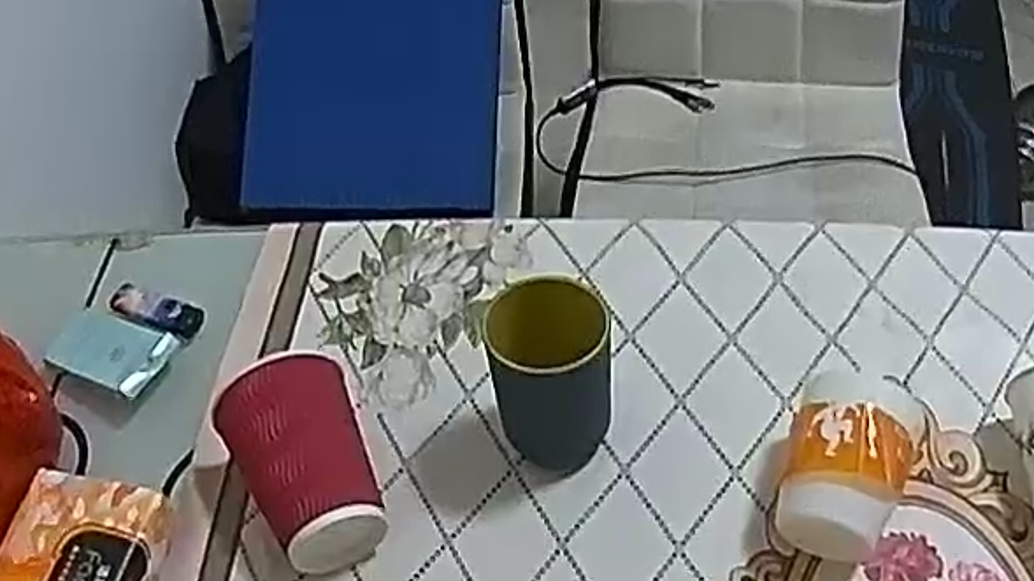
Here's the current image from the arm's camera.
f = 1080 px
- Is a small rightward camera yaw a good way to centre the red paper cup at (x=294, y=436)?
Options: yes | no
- no
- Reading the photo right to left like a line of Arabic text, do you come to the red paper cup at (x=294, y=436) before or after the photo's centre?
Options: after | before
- after
